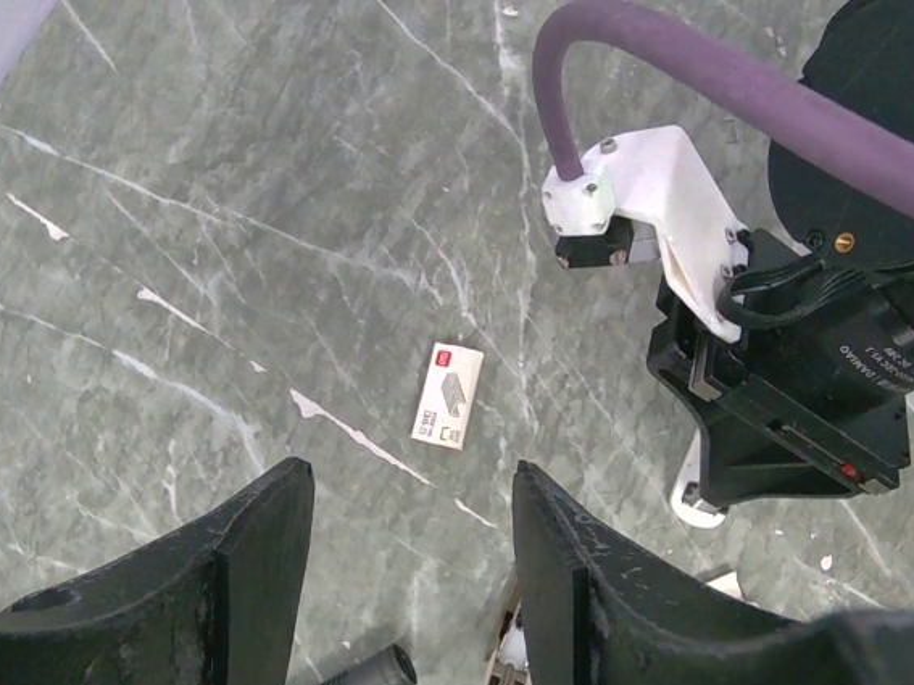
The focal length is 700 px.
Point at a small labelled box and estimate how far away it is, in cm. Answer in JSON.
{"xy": [457, 363], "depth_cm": 37.6}
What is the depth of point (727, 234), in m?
0.248
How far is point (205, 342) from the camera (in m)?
0.413
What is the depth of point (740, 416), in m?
0.250
